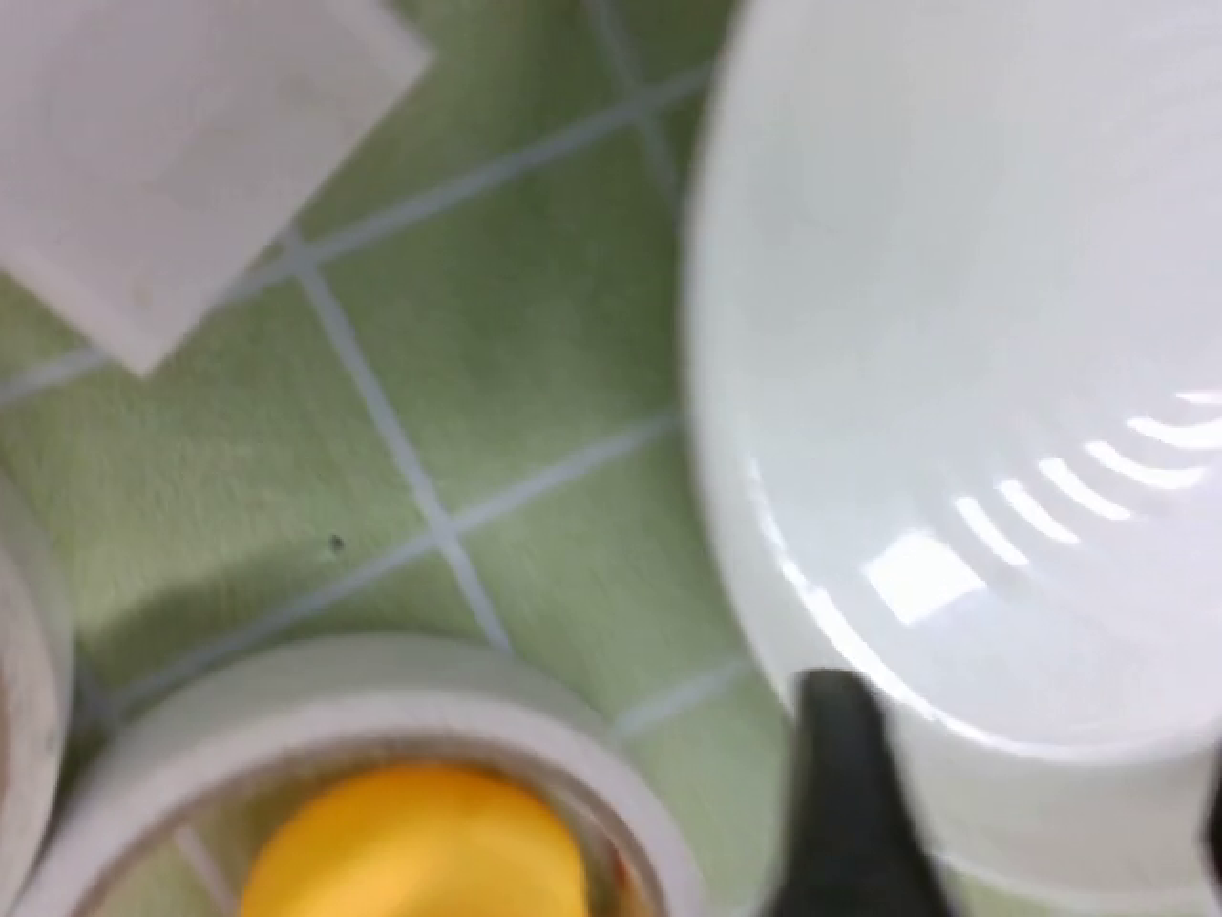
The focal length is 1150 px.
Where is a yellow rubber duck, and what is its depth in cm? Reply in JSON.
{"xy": [409, 839], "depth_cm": 14.6}
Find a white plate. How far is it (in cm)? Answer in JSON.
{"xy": [957, 262], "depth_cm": 16.3}
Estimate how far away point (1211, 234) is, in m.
0.171
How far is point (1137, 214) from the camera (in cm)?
16.8
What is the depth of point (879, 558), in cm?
17.1
